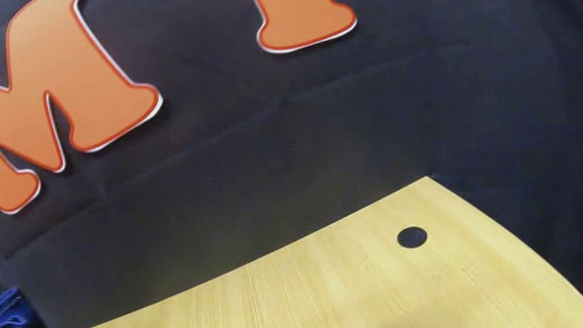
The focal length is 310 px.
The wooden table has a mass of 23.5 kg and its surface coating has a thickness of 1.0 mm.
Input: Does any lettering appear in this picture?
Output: Yes, it does.
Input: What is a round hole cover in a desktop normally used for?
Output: It is normally used to let cables pass neatly through the desk.
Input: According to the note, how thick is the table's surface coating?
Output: The table's surface coating is 1.0 mm thick.
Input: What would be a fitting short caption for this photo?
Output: Desk corner by a decorated board
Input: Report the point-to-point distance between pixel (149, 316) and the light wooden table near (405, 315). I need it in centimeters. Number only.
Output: 53.4
